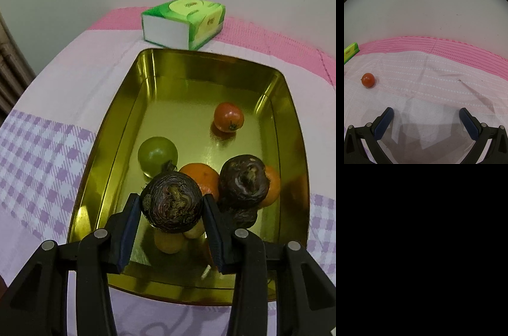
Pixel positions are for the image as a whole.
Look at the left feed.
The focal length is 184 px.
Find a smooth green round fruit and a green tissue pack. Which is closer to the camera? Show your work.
Smooth green round fruit: pixel (156, 155), depth: about 14.7 cm
Green tissue pack: pixel (187, 21), depth: about 21.1 cm
Depths: 14.7 < 21.1
Closer: smooth green round fruit
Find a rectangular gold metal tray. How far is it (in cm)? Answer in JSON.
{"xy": [124, 116], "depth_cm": 18.5}
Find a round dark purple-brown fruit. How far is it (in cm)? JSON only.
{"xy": [171, 206], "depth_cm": 10.1}
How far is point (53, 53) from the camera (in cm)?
61.2
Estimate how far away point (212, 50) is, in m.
0.270
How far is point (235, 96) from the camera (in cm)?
21.7
